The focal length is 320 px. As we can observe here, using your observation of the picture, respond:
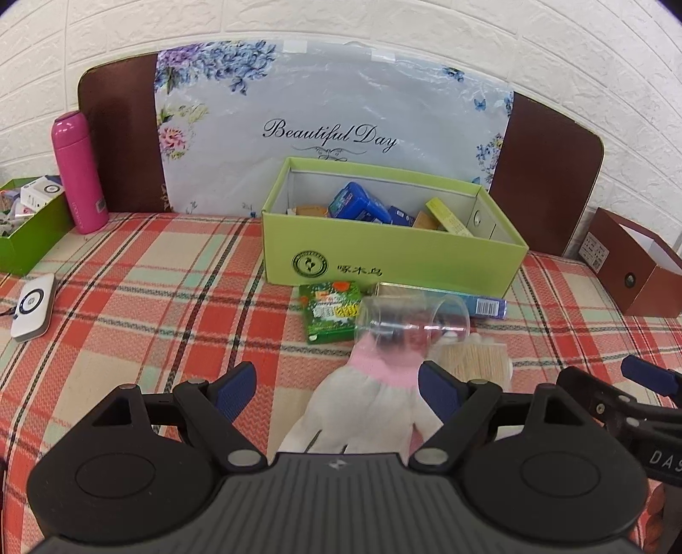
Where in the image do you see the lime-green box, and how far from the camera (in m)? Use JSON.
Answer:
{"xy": [383, 264], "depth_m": 0.313}

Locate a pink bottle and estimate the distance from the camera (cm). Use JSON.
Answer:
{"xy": [79, 170], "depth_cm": 32.4}

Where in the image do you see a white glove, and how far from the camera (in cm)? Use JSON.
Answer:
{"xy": [366, 409], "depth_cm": 21.9}

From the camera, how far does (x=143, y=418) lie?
74mm

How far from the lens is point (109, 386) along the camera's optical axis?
0.218 metres

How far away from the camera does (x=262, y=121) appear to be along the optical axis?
357mm

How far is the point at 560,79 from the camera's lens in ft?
0.999

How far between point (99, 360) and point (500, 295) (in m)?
0.436

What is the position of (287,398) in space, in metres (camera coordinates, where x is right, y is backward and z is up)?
(-0.040, -0.245, -0.089)

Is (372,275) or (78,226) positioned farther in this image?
(78,226)

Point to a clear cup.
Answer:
(413, 318)

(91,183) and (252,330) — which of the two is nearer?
(252,330)

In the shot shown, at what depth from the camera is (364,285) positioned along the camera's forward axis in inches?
13.08

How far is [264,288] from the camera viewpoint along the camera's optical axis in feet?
1.089

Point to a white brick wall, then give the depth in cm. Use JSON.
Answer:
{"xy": [426, 38], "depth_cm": 30.0}

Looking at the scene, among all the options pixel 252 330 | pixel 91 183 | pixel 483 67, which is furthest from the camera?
pixel 91 183

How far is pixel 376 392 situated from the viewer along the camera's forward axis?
228 mm

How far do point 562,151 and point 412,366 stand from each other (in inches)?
16.16

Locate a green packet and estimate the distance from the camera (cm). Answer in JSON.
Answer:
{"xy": [330, 313], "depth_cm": 29.1}

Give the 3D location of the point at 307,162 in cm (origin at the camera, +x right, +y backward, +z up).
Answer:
(-3.8, -39.5, 16.7)

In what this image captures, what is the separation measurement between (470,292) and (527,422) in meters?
0.290

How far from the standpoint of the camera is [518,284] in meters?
0.389

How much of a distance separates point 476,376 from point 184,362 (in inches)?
9.94
